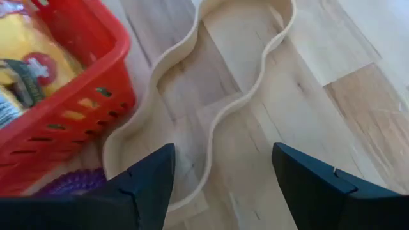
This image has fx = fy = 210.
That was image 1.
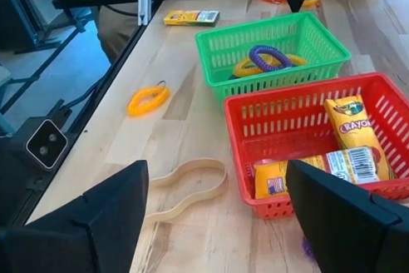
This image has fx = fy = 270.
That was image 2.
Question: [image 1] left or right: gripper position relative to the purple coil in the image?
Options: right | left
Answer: right

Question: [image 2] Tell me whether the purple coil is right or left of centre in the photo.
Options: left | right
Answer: right

